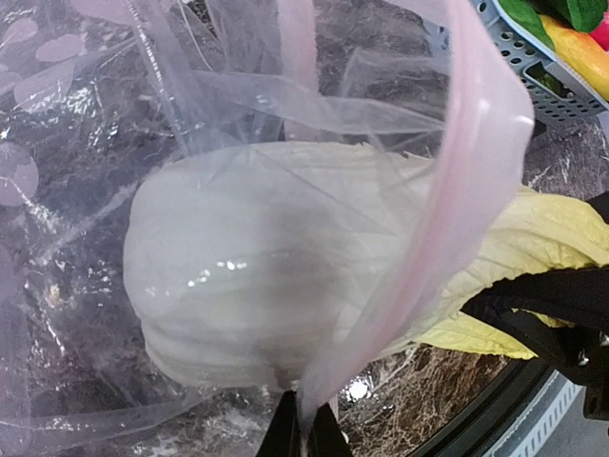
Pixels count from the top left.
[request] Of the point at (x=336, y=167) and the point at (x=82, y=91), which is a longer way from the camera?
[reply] the point at (x=82, y=91)
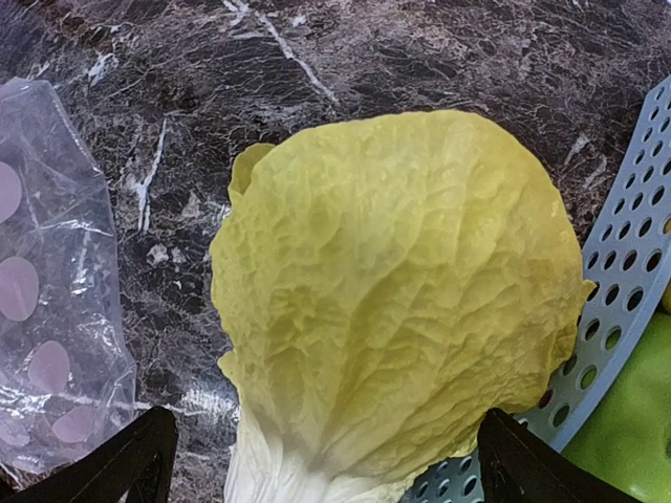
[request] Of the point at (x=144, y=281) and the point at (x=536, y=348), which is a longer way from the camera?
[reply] the point at (x=144, y=281)
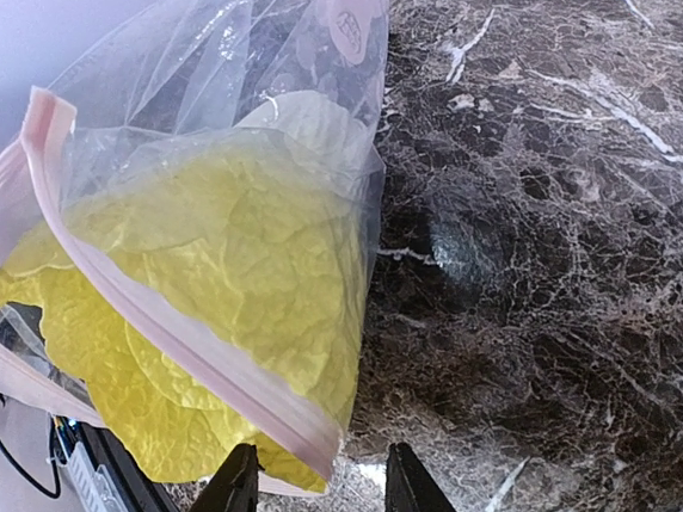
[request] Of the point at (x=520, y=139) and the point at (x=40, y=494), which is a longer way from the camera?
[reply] the point at (x=40, y=494)
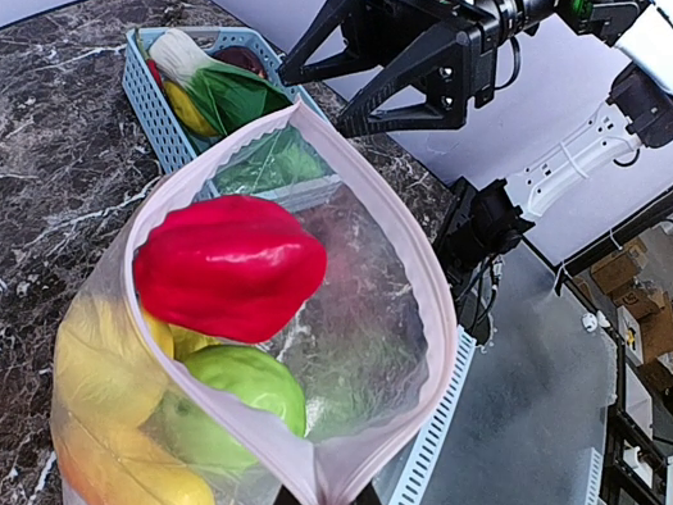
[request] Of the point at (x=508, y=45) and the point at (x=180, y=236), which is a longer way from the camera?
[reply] the point at (x=508, y=45)
